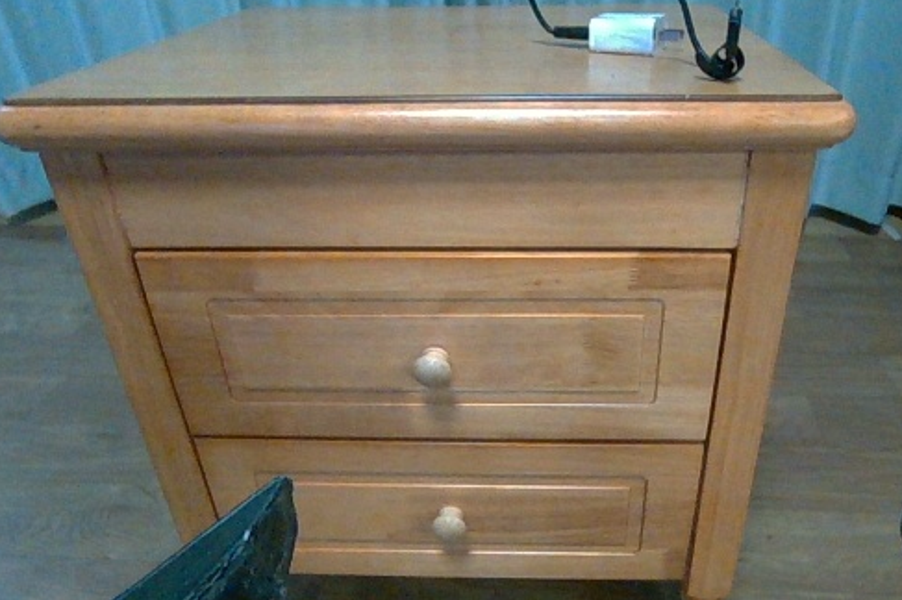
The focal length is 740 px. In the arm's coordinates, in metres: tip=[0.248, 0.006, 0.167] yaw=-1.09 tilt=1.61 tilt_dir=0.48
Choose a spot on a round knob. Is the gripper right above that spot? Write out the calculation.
Round knob: pixel (434, 365)
Where the gripper would land: below the picture
Offset right in the picture ≈ -0.071 m
Offset up in the picture ≈ 0.327 m
Picture right, in the arm's axes = (cos(yaw), sin(yaw)) = (cos(-1.09), sin(-1.09)) = (0.462, -0.887)
Picture up, in the arm's axes = (-sin(yaw), cos(yaw)) = (0.887, 0.462)
Move = offset right × picture right + offset up × picture up = -0.071 × (0.462, -0.887) + 0.327 × (0.887, 0.462) = (0.257, 0.214) m
New position = tip + move = (0.248, 0.006) + (0.257, 0.214) = (0.505, 0.220) m
Length of the move = √(0.257² + 0.214²) = 0.334 m
Lined up (within 0.02 m)? 0.334 ≥ 0.02, so no
